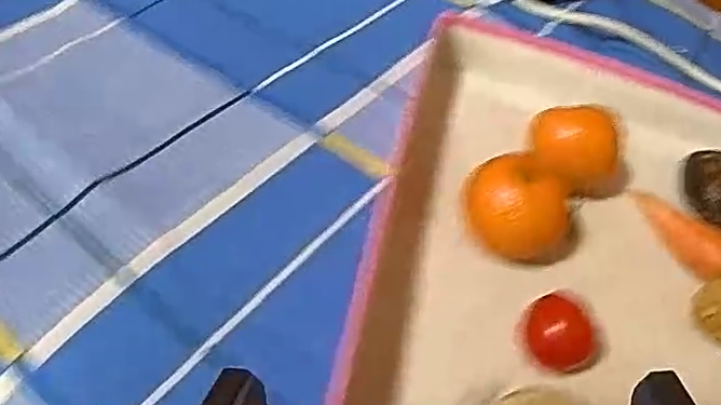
1. How do I get the carrot at 699,246 to the location of the orange at 514,202? Answer in camera directions: left/right, up/down, forward/back. [meters]
0.084 metres to the left, 0.019 metres up, 0.035 metres back
2. Is the orange at 514,202 too wide for fingers limited to a 0.02 metres opening?
yes
